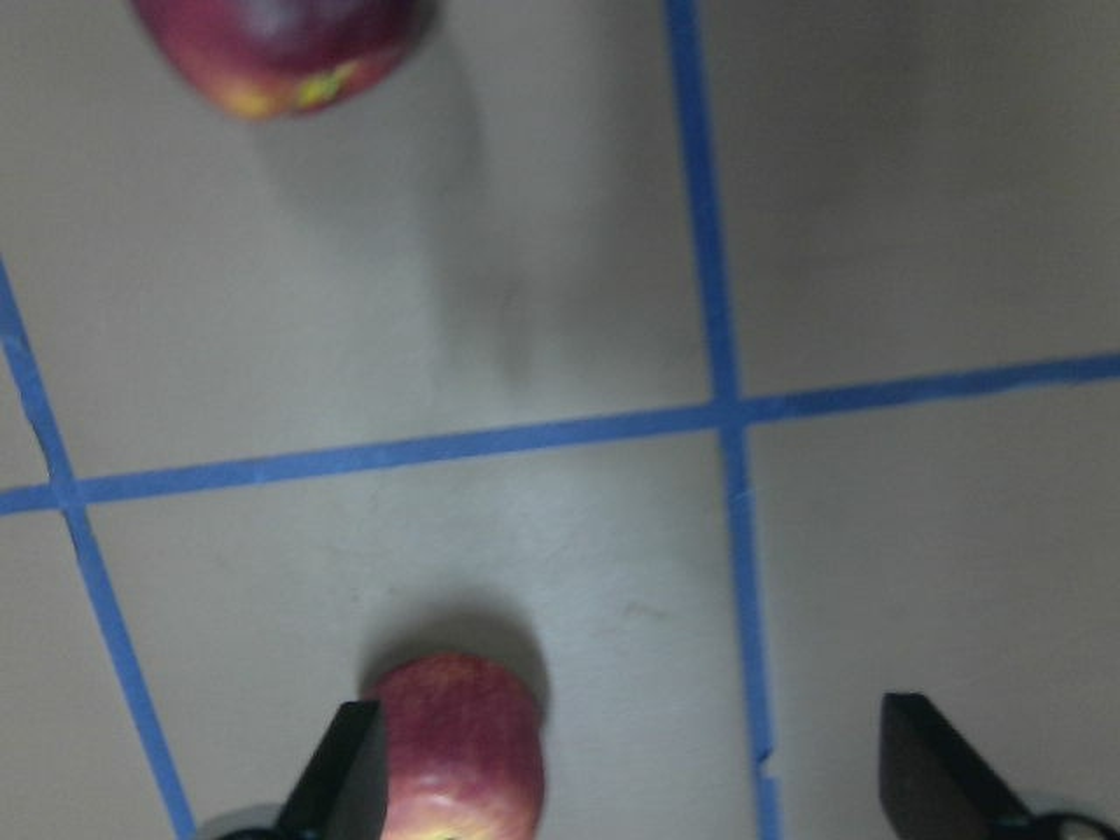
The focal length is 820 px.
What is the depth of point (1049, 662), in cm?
33.1
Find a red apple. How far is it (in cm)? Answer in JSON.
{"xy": [459, 744], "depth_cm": 27.7}
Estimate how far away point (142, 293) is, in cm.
28.7
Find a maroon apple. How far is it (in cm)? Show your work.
Position in the image: (280, 44)
Endpoints: (167, 59), (403, 59)
Apparent size = 403 - 167 = 236 px
Real size ≈ 6.2 cm
Distance = focal length * real size / apparent size = 820 * 6.2 / 236 = 21.5 cm
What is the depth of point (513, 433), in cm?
30.2
